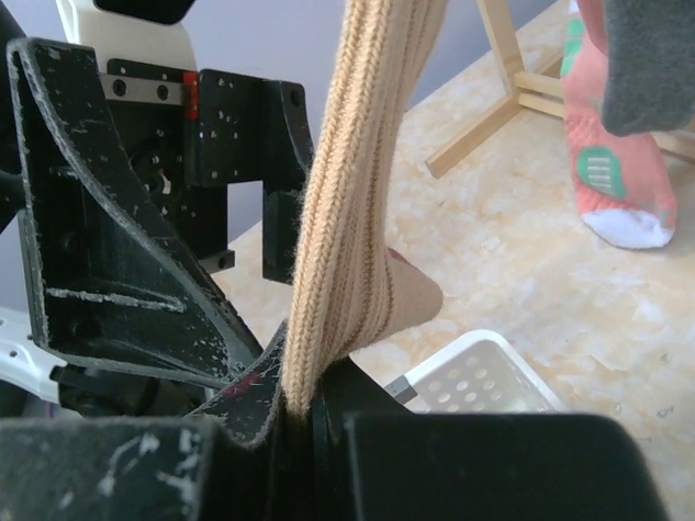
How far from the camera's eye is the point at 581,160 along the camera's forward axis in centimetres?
37.8

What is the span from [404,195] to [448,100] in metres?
0.179

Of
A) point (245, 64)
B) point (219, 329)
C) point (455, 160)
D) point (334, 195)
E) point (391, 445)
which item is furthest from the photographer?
point (245, 64)

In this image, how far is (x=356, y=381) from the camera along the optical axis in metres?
0.094

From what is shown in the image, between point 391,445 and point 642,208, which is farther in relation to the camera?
point 642,208

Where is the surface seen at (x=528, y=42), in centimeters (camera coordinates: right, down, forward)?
(24.2, -29.3, 64.6)

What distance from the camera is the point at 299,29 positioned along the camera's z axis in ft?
2.042

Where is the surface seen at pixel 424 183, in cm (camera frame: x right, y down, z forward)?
(9.0, -9.0, 56.5)

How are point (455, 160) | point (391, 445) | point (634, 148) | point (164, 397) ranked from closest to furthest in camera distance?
point (391, 445) → point (634, 148) → point (164, 397) → point (455, 160)

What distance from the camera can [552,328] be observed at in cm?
37.5

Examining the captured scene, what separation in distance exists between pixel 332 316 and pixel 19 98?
0.118 meters

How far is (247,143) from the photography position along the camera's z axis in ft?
0.744

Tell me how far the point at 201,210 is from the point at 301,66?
19.25 inches

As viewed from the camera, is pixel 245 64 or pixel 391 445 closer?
pixel 391 445

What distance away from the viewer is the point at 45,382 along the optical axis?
0.380 meters

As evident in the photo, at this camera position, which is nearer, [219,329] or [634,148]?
[219,329]

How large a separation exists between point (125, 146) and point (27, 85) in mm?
55

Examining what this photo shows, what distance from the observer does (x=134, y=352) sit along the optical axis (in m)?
0.153

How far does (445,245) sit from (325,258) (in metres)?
0.419

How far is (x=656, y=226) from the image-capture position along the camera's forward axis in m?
0.367

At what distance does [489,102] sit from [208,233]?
48.3cm

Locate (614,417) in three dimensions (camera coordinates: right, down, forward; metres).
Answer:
(0.174, 0.103, 0.316)

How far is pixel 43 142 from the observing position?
0.456 ft
